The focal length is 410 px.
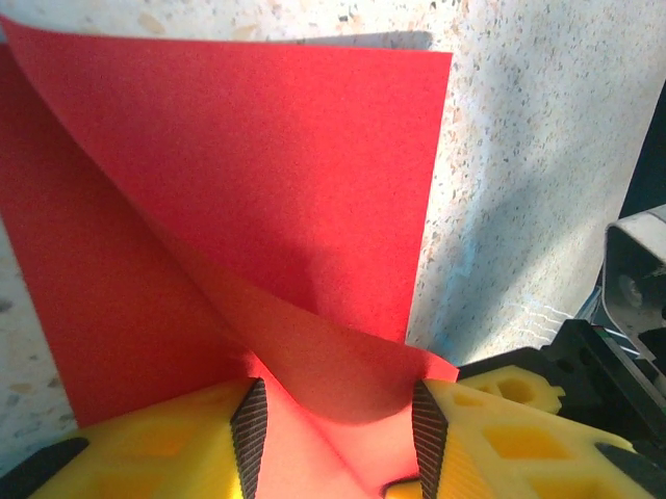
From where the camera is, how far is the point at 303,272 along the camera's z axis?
0.093 meters

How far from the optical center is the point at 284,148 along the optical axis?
0.256ft

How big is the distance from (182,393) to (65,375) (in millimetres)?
23

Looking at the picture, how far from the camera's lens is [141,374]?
0.233 feet

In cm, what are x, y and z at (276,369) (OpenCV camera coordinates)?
(-1.3, 2.7, 8.9)

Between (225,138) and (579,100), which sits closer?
(225,138)

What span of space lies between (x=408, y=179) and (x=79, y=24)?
0.270 ft

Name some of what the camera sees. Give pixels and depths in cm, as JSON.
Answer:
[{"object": "paper", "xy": [260, 177], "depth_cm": 7.6}]

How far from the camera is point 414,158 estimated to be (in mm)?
112

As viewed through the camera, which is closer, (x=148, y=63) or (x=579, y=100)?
(x=148, y=63)

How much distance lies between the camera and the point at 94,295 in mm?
61

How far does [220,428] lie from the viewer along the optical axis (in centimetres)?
6.6

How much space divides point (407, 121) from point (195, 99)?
0.194 ft

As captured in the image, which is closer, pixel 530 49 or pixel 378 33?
pixel 378 33

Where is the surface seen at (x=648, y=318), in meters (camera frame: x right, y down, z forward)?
(0.098, 0.022, 0.124)

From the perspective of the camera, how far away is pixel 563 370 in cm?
14.7

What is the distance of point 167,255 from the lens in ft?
0.222

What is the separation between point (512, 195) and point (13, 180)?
0.597 ft
